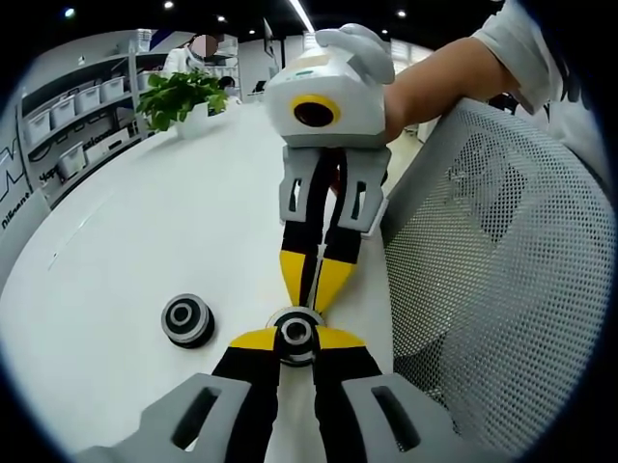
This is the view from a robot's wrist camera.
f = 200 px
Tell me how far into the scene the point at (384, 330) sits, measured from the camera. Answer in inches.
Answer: 5.5 inches
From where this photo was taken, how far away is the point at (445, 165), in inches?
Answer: 6.8 inches
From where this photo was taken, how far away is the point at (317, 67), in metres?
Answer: 0.074 metres
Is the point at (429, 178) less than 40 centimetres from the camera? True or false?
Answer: True
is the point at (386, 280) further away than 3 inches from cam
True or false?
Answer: True
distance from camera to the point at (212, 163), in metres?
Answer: 0.388 metres
